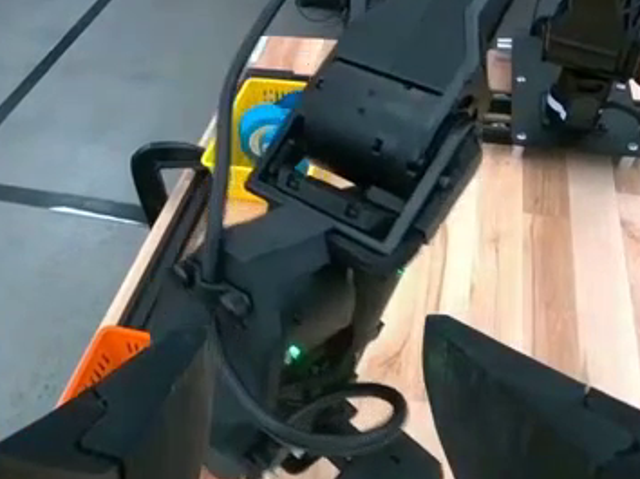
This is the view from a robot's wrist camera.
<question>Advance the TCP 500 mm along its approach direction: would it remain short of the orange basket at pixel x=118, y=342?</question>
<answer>No</answer>
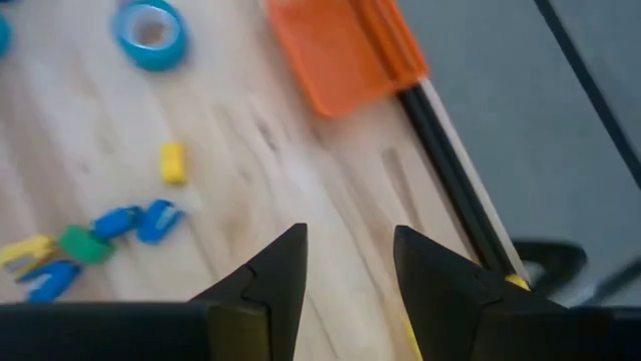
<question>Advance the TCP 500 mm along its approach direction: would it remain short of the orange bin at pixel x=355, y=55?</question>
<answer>No</answer>
